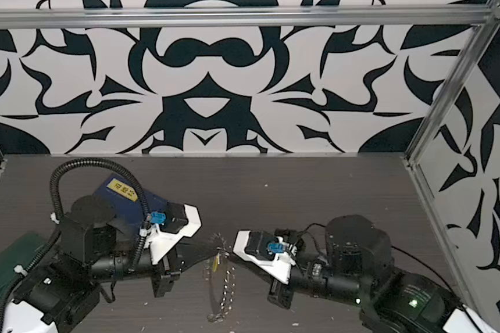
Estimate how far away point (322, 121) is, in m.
1.188
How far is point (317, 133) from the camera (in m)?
1.218
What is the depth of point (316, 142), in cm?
124.0
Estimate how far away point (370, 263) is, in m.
0.498
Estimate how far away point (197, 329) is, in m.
0.919
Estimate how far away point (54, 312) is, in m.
0.509
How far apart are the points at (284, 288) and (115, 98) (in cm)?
72.9
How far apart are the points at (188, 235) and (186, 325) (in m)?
0.417
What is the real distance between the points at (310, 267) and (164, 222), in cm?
19.9
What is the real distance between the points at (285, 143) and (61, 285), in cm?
88.4
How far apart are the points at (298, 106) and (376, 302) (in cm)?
73.7
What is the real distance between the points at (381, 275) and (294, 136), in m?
0.771
